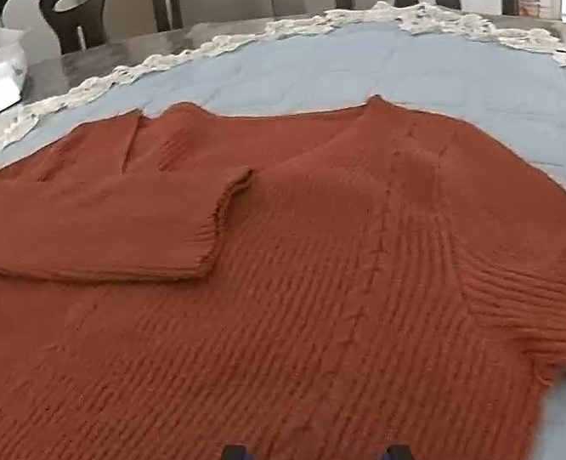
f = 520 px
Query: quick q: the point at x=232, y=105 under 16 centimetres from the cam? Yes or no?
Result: No.
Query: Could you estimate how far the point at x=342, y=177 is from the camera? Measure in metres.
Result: 0.247 metres.
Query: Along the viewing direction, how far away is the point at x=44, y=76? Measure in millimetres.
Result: 652 millimetres.
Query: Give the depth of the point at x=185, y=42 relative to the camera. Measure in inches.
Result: 23.0 inches.
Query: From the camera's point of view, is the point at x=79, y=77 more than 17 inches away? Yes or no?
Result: Yes.
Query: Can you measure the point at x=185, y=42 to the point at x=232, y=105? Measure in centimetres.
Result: 26.3 centimetres.
